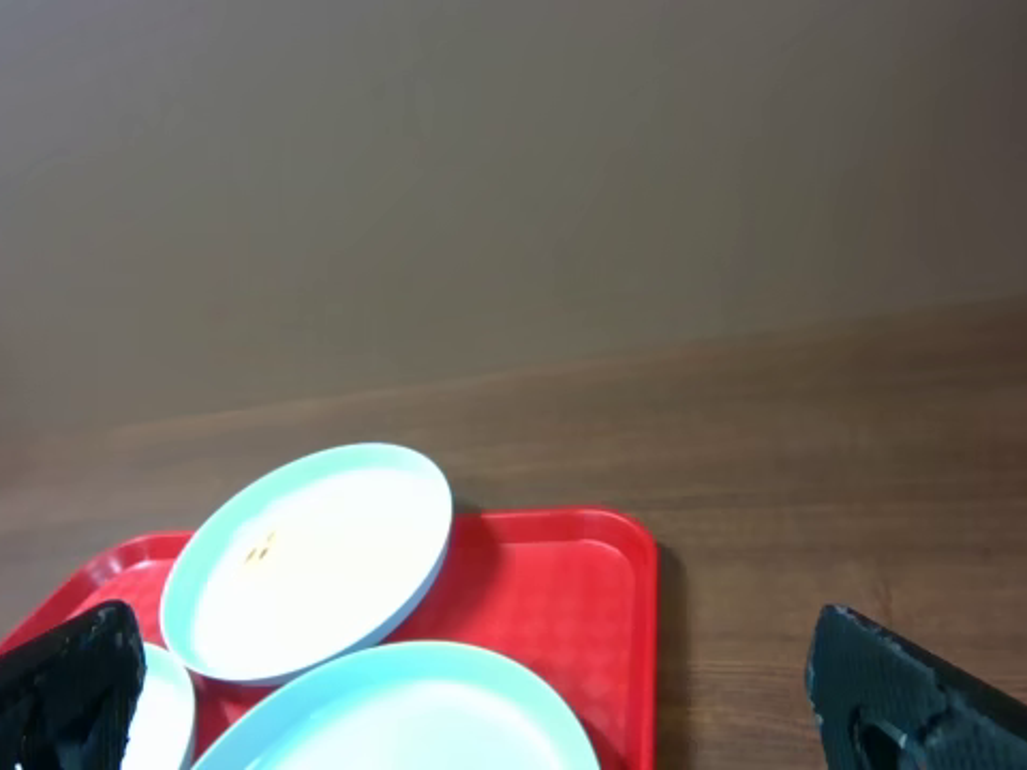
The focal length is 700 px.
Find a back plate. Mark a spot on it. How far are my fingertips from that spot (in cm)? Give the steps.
Where the fingertips would meet: pixel (473, 637), depth ≈ 9.5 cm
Back plate: pixel (311, 559), depth ≈ 44.4 cm
Forward = object depth - fingertip depth = 44.4 - 9.5 = 34.9 cm
Right of the fingertips ≈ -10.5 cm
Down from the fingertips ≈ 7.8 cm
Total distance = sqrt(forward^2 + right^2 + down^2) = sqrt(34.9^2 + (-10.5)^2 + 7.8^2) = 37.3 cm
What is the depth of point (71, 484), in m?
0.690
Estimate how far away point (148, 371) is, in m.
0.756
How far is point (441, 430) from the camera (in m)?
0.576
